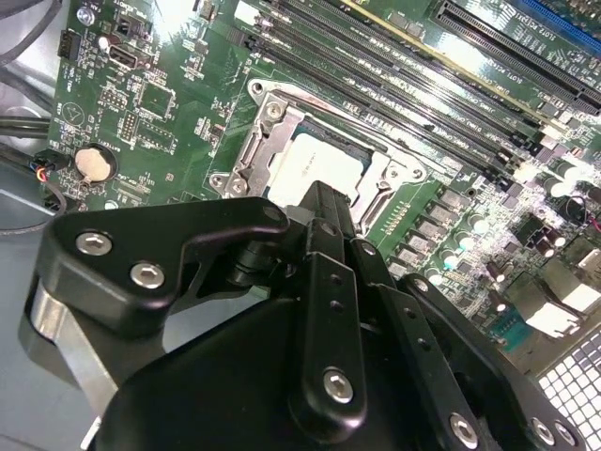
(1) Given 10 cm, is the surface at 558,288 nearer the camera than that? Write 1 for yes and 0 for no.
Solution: 0
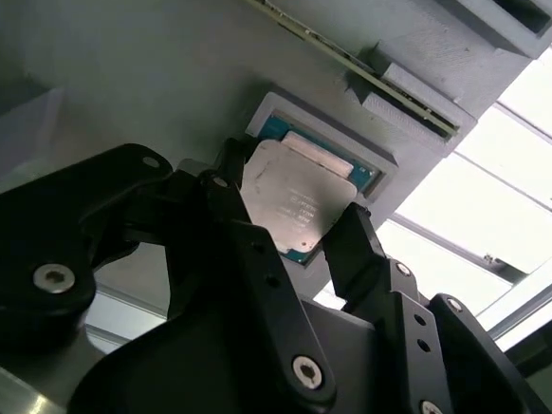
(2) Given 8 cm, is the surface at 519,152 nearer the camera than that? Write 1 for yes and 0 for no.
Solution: 0
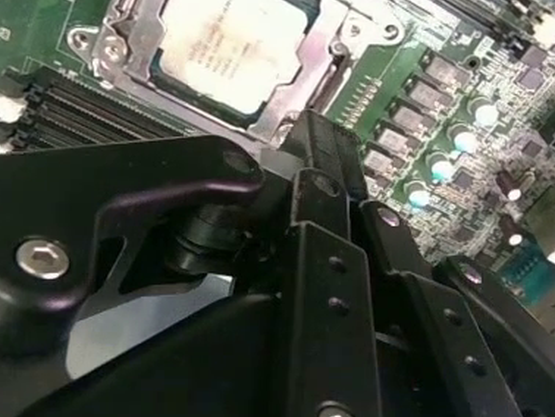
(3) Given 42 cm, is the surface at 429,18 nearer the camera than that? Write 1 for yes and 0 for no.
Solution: 1
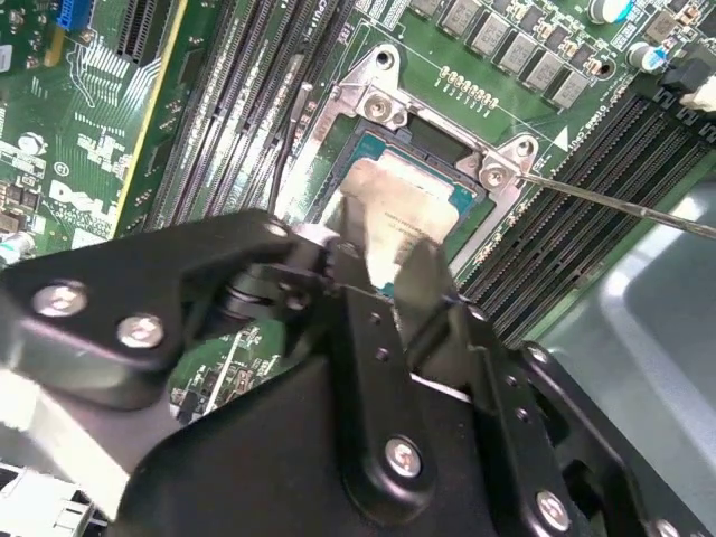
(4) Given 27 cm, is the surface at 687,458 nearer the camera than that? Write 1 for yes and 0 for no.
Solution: 1
